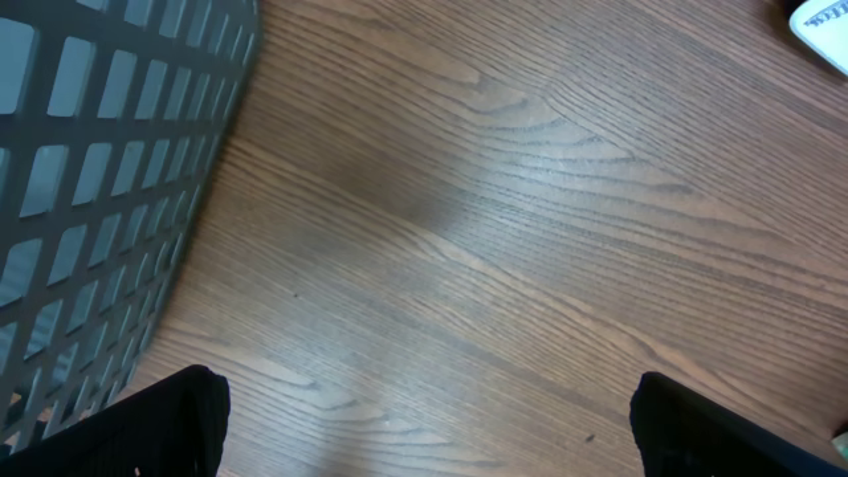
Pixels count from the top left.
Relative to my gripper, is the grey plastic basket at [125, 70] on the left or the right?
Left.
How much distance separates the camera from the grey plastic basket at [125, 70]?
Roughly 160 millimeters.
